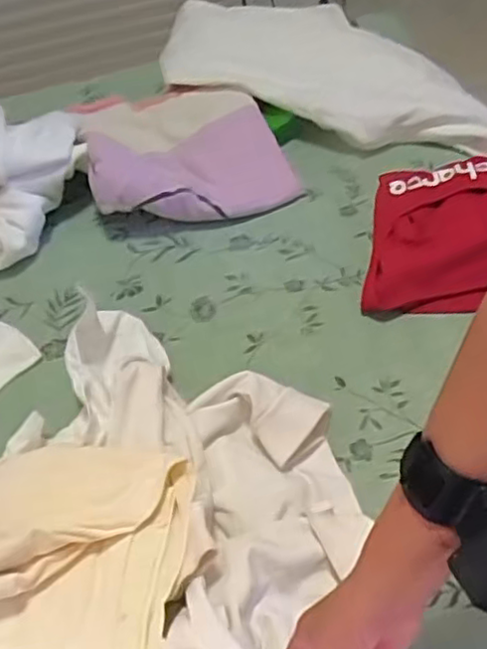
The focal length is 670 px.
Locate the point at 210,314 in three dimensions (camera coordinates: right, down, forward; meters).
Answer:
(-0.041, -0.013, 0.839)

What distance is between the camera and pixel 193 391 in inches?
30.00

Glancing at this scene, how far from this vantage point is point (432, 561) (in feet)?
1.33

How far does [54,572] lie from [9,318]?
39.0 cm

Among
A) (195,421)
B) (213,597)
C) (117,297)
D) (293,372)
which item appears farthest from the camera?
(117,297)

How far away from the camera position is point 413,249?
0.80 metres

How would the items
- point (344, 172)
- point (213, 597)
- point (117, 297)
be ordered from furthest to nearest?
point (344, 172)
point (117, 297)
point (213, 597)

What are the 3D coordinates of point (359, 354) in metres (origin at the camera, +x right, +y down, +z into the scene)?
(0.133, 0.034, 0.761)

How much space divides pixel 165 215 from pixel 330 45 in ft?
1.35

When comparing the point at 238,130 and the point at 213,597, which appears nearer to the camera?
the point at 213,597

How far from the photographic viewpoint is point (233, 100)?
3.302 ft

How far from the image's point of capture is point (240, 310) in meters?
0.83

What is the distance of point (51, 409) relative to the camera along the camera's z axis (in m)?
0.77

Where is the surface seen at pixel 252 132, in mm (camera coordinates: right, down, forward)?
(14, -278, 950)

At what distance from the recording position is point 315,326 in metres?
0.80

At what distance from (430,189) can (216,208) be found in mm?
285

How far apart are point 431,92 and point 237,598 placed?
0.74m

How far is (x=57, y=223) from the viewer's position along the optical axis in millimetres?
961

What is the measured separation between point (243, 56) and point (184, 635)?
851mm

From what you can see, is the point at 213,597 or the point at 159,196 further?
the point at 159,196

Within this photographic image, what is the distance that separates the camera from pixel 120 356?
30.92 inches

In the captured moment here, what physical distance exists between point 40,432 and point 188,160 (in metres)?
0.41

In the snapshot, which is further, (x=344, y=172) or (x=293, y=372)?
(x=344, y=172)
